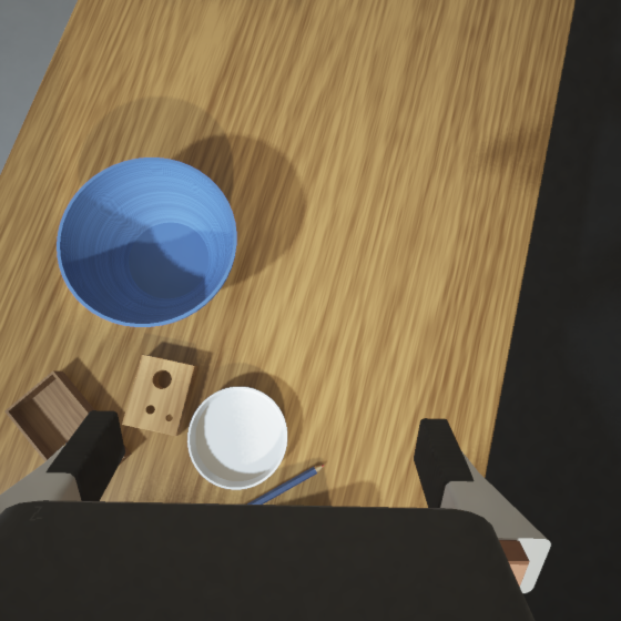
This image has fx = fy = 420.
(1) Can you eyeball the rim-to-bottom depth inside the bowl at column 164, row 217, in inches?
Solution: 2.4 inches
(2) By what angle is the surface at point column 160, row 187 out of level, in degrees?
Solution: 60°
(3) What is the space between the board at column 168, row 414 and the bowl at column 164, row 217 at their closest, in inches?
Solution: 1.5 inches
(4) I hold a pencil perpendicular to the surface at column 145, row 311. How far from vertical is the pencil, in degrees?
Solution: 56°
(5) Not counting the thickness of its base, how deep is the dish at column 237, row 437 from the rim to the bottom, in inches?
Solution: 0.5 inches
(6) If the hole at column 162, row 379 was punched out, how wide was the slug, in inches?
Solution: 0.7 inches
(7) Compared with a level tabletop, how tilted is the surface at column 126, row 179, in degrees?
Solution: 69°
